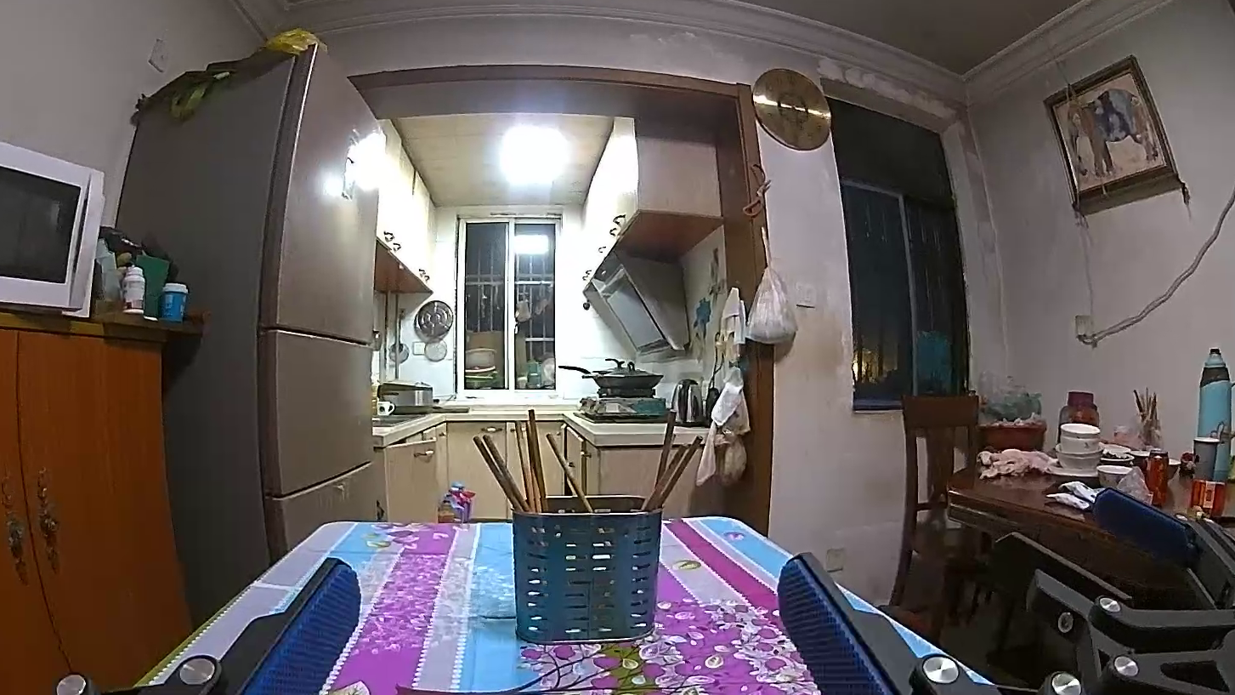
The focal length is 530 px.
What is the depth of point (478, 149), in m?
2.758
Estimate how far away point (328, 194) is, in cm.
111.6
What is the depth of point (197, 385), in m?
0.947
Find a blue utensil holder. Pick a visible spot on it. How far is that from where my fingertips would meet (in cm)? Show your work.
Where the fingertips would meet: pixel (565, 542), depth ≈ 13.1 cm
Blue utensil holder: pixel (585, 573), depth ≈ 49.1 cm
Ahead = object depth − fingertip depth = 49.1 − 13.1 = 36.0 cm
Right of the fingertips ≈ 1.9 cm
Down from the fingertips ≈ 12.7 cm
Straight-line distance = √(ahead² + right² + down²) = √(36.0² + 1.9² + 12.7²) = 38.2 cm
